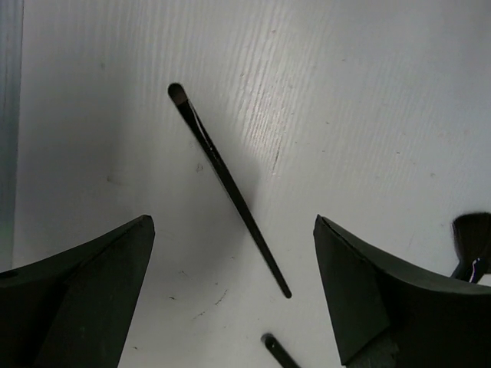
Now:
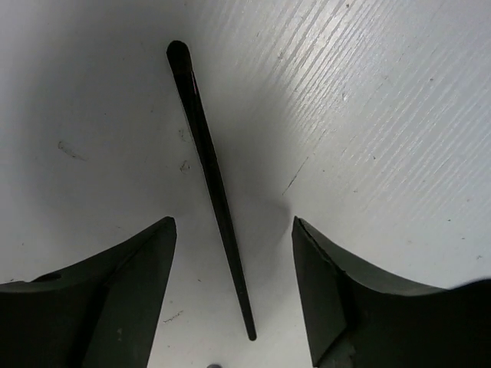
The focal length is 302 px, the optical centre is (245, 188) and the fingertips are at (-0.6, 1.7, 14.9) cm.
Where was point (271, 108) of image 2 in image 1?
[246, 109]
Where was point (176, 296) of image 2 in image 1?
[219, 277]
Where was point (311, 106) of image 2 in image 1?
[272, 100]
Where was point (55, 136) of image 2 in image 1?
[104, 172]
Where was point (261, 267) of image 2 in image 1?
[276, 230]
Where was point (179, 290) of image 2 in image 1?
[220, 270]
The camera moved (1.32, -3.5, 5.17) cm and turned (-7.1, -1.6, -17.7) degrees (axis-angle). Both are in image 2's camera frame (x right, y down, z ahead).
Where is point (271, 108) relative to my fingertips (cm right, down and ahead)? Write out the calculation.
Match in image 1: (246, 109)
Lens distortion: small
With the camera's turn undone = (246, 109) rotated by (7.1, 1.6, 17.7) degrees = (285, 74)
Disparity in y = 74 - 108 = -34 px
Pixels from centre = 74 - 188 = -114 px
Depth = (focal length * move down - pixels from centre * move ahead) / disparity = (302 * (-3.5) - (-114) * 5.17) / (-34) = (-1057 - (-589.38)) / (-34) = -467.62 / (-34) = 13.8 cm
Right of the camera = (x - centre x) * depth / focal length = (271 - 245) * 13.8 / 302 = 1.2 cm
Down from the camera = (y - centre y) * depth / focal length = (108 - 188) * 13.8 / 302 = -3.7 cm
From the fingertips = (right, down, depth) - fingertips = (1.2, -3.7, 13.8) - (-0.6, 1.7, 14.9) = (1.8, -5.4, -1.1) cm
Would closing now pinch that exact spot? no
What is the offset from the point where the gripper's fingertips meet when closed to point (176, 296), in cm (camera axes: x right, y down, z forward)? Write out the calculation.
Match in image 1: (219, 277)
Lens distortion: small
With the camera's turn undone = (219, 277) rotated by (7.1, 1.6, 17.7) degrees = (208, 228)
Disparity in y = 228 - 296 = -68 px
Pixels from centre = 228 - 188 = 40 px
Depth = (focal length * move down - pixels from centre * move ahead) / disparity = (302 * (-3.5) - 40 * 5.17) / (-68) = (-1057 - 206.8) / (-68) = -1263.8 / (-68) = 18.6 cm
Right of the camera = (x - centre x) * depth / focal length = (176 - 245) * 18.6 / 302 = -4.2 cm
Down from the camera = (y - centre y) * depth / focal length = (296 - 188) * 18.6 / 302 = 6.7 cm
From the fingertips = (right, down, depth) - fingertips = (-4.2, 6.7, 18.6) - (-0.6, 1.7, 14.9) = (-3.6, 5.0, 3.7) cm
Would closing now pinch that exact spot? no
